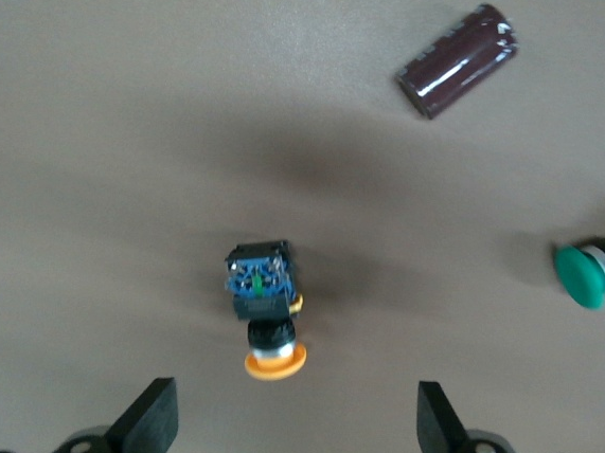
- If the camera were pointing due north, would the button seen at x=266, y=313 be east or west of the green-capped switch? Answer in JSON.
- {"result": "west"}
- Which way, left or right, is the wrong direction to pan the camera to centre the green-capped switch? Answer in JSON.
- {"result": "left"}
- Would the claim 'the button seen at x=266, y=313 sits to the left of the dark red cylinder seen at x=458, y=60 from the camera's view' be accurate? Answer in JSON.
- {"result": "yes"}
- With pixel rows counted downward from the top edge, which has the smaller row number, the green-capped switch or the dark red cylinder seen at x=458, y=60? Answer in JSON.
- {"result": "the dark red cylinder"}
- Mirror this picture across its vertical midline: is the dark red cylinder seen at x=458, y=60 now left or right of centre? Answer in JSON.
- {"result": "left"}
